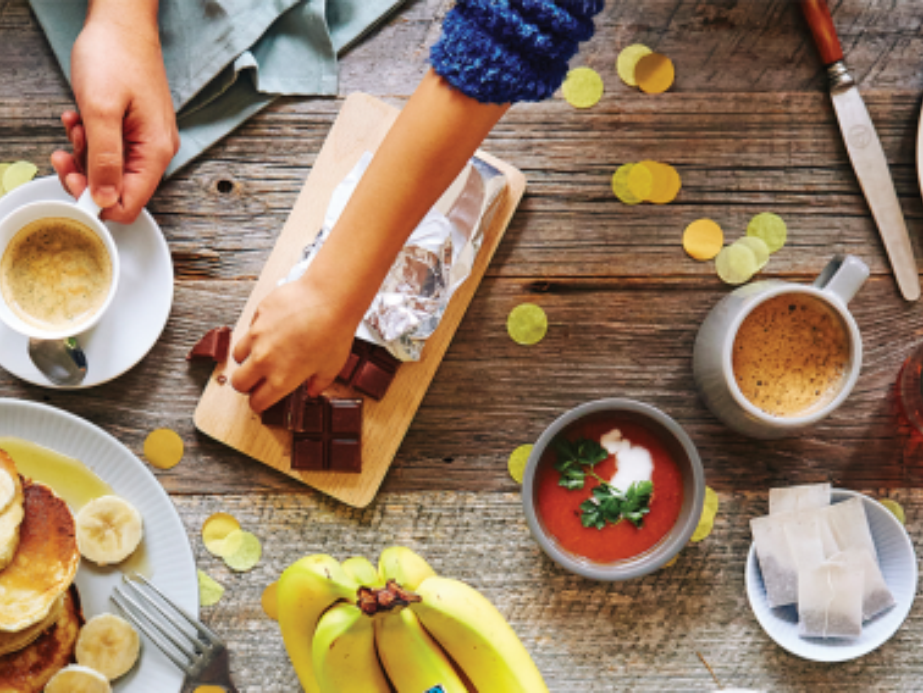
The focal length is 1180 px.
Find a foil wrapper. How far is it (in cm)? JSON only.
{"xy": [421, 257], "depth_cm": 72.0}
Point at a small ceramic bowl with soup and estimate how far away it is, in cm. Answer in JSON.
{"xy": [618, 469], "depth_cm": 72.9}
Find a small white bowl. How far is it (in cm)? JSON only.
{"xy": [870, 630], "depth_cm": 73.6}
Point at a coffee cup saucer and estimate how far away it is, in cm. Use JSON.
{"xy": [118, 318], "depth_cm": 73.1}
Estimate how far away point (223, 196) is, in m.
0.768
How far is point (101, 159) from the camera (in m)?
0.697
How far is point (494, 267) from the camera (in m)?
0.769
